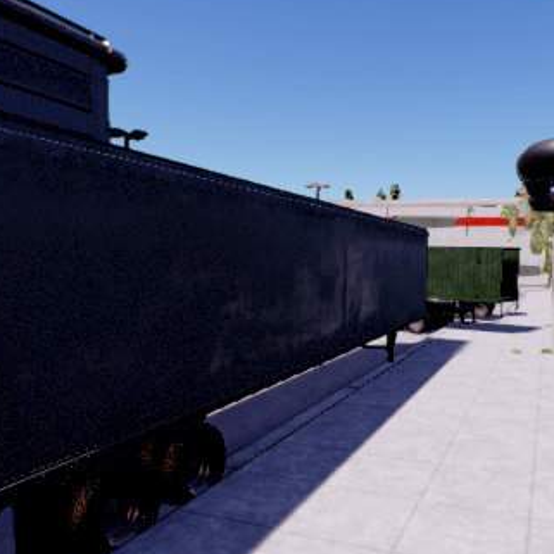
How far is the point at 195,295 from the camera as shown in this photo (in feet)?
21.4

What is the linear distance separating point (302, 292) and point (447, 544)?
15.8 ft

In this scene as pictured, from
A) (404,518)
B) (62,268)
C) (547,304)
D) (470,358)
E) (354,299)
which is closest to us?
(62,268)

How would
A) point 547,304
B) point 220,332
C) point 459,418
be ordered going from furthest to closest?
point 547,304 → point 459,418 → point 220,332

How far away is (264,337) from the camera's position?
7.97 m

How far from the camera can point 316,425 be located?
917 cm

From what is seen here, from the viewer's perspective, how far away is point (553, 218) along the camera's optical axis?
65989mm

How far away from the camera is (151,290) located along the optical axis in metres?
5.86

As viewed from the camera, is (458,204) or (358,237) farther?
(458,204)

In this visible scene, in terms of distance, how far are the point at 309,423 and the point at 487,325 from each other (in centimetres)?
1646

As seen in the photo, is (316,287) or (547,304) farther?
(547,304)

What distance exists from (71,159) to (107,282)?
3.54 feet

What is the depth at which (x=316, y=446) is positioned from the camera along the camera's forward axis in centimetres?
813

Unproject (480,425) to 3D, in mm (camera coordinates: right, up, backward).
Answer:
(3529, -2572, -8904)

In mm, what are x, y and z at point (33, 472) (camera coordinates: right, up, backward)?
(-1893, -1578, -4611)

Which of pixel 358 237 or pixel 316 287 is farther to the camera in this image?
pixel 358 237

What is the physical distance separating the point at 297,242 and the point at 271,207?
969 mm

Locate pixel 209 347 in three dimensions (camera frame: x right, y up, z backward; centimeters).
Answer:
(-76, -88, -676)

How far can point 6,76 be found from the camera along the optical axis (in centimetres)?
2980

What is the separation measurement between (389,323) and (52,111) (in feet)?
81.9

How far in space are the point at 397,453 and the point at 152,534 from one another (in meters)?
3.66

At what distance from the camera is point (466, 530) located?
5.33m

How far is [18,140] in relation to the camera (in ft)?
15.0
